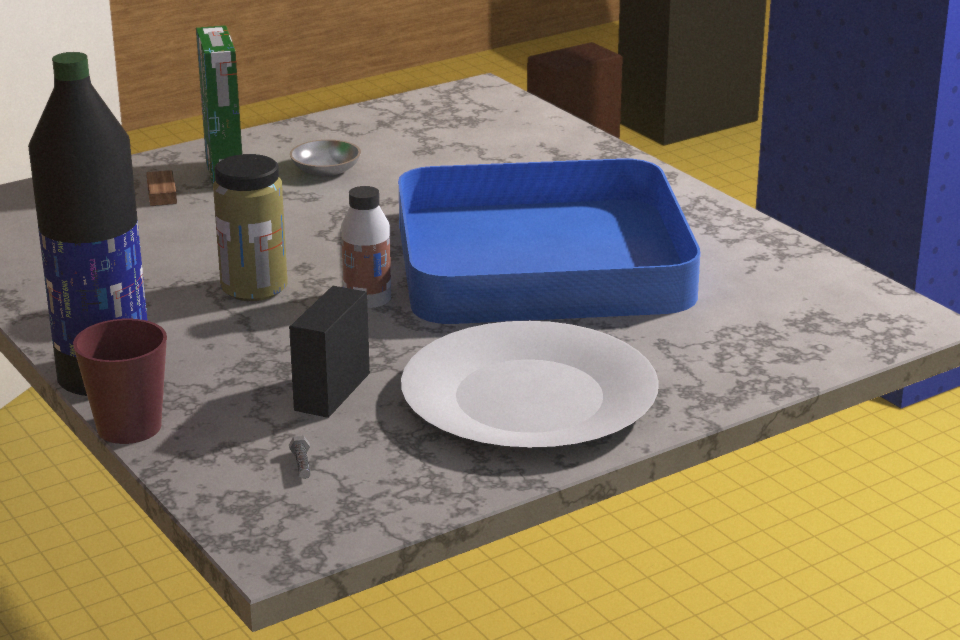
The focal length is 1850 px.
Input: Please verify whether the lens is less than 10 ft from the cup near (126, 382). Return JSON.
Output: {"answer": true}
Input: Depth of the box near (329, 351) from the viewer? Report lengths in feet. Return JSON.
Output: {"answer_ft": 5.4}
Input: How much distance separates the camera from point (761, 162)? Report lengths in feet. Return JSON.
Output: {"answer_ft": 10.9}
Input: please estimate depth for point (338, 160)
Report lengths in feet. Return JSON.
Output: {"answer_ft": 7.2}
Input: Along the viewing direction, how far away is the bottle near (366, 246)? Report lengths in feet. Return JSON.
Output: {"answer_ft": 6.0}
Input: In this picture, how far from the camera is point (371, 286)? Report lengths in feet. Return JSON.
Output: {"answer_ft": 6.0}
